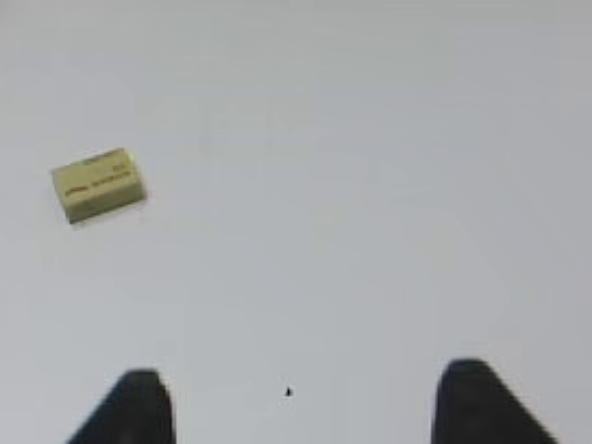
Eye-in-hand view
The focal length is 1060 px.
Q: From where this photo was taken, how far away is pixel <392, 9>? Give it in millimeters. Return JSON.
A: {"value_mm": 494}
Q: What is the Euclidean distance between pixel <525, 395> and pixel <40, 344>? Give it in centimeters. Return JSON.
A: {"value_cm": 17.4}
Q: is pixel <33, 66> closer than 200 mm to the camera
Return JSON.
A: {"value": false}
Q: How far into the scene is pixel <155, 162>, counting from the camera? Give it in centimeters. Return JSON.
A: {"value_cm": 43.9}
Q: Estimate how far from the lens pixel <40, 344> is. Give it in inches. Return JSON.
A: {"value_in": 15.2}
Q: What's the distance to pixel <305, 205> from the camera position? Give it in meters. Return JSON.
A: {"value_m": 0.424}
